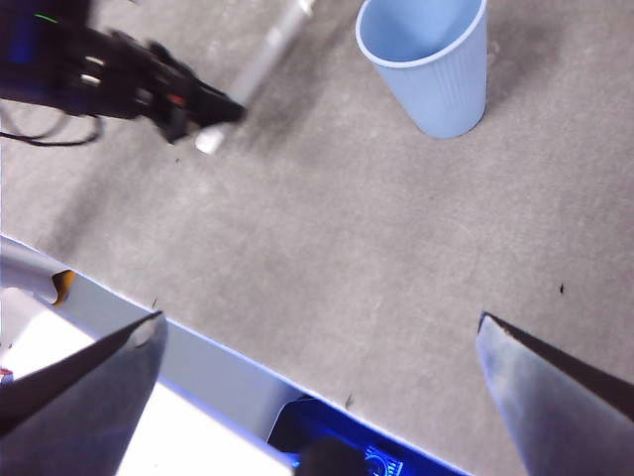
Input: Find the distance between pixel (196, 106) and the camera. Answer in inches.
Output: 14.0 in.
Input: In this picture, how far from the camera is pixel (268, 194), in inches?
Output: Maybe 16.5 in.
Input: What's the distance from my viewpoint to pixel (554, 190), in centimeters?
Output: About 31.1 cm.
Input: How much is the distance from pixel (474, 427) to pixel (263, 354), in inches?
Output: Just about 6.6 in.
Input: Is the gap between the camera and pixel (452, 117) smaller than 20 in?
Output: Yep.
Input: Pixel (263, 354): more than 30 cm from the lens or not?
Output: Yep.
